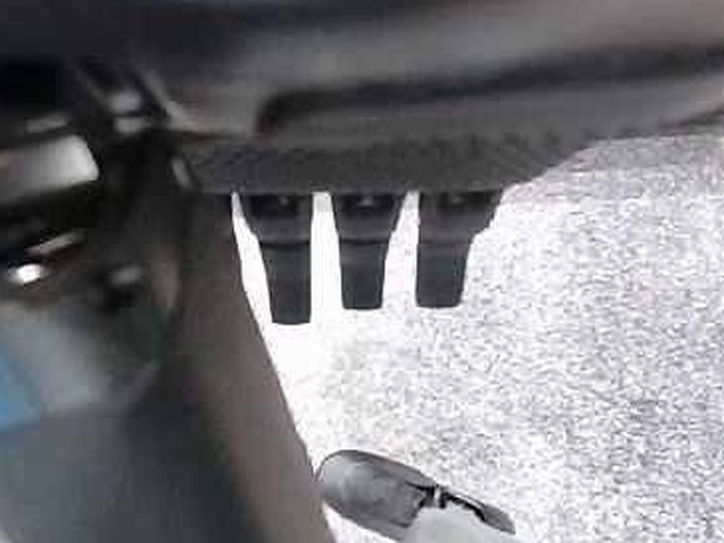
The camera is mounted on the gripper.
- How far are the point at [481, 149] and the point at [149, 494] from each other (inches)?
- It comes to 2.1 in.
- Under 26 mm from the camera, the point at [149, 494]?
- no
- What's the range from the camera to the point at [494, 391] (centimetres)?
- Its depth is about 58.3 cm.
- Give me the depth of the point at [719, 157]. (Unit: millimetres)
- About 657 mm from the camera.
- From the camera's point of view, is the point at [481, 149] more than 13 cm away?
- no
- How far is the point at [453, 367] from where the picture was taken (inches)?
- Around 23.4 in.
